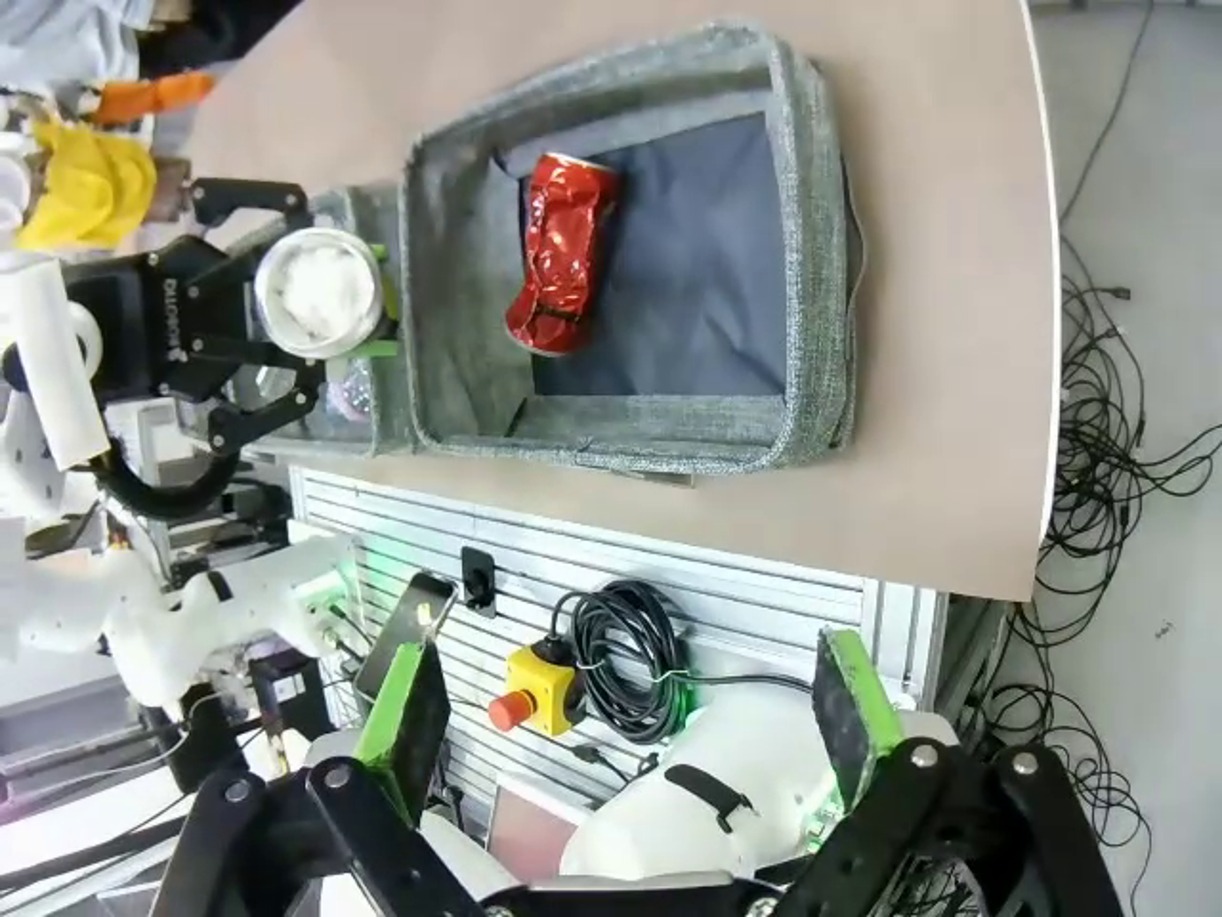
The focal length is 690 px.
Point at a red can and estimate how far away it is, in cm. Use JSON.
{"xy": [558, 255], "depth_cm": 41.8}
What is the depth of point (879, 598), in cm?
49.8
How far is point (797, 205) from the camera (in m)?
0.279
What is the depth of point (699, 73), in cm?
32.1
